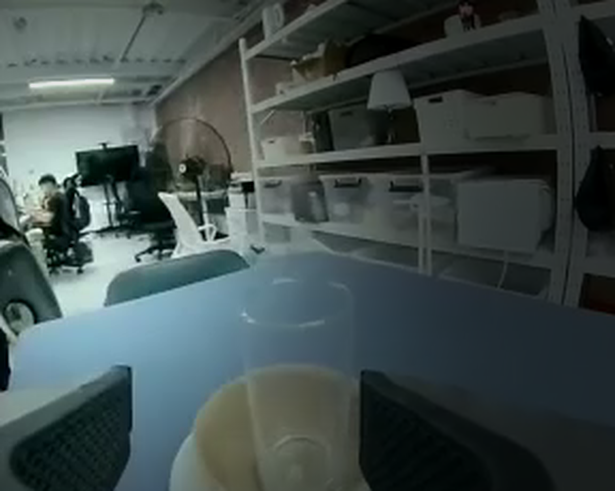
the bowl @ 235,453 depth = 17.2 cm
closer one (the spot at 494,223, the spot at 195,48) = the spot at 494,223
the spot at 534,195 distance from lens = 103.8 cm
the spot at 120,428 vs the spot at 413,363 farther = the spot at 413,363
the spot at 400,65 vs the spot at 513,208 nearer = the spot at 513,208
